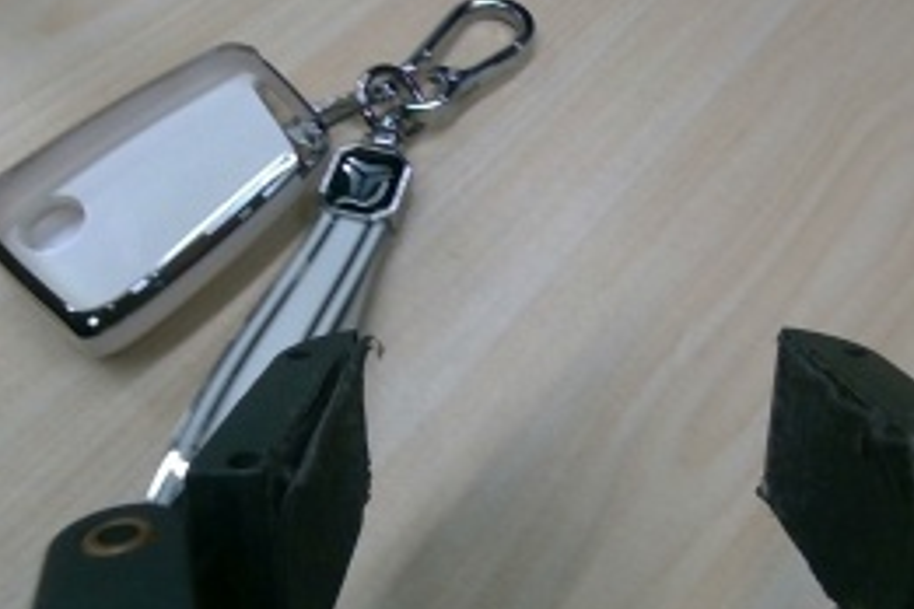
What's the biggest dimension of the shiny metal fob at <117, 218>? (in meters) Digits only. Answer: 0.065
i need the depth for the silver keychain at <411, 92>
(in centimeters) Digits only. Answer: 17.3
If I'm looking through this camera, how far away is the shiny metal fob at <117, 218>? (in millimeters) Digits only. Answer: 145
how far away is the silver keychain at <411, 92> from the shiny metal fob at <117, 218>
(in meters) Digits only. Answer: 0.068
